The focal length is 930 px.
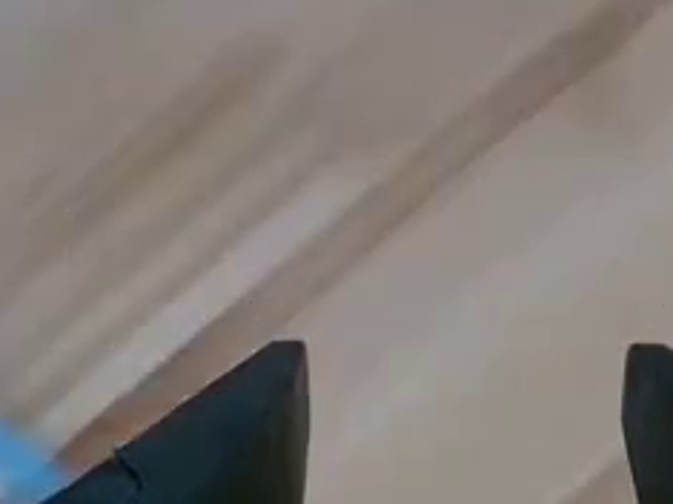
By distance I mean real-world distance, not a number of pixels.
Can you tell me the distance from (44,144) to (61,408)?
5.2cm

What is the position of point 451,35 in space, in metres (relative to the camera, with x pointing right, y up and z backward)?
(0.023, 0.044, -0.185)

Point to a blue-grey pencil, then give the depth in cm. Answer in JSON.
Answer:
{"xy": [4, 459], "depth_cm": 18.5}

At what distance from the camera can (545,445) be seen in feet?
0.715

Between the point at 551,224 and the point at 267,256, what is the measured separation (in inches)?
2.48

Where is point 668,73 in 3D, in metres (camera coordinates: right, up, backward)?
(0.074, 0.040, -0.200)

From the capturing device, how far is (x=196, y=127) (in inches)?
6.99

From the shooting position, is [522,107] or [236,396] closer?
[236,396]

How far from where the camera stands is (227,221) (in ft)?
0.603

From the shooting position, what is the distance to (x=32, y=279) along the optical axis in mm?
177

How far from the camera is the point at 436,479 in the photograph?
212mm

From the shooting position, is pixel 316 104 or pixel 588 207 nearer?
pixel 316 104

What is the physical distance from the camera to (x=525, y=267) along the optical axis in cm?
20.3

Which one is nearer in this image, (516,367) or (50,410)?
(50,410)

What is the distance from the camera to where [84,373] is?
0.607 feet

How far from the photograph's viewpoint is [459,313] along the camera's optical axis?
0.202m

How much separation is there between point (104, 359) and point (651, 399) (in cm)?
12.0

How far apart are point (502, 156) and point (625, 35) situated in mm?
37
